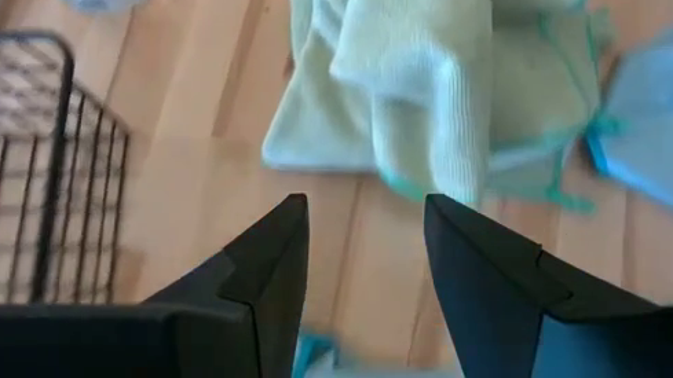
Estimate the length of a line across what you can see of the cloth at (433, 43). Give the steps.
Real span: about 21.0 cm
Edge pixels: (290, 22), (595, 67)
Apparent span = sqrt((595 - 290)^2 + (67 - 22)^2) = 308 px
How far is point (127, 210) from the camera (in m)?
0.34
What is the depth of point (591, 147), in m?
0.32
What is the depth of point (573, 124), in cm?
25.1
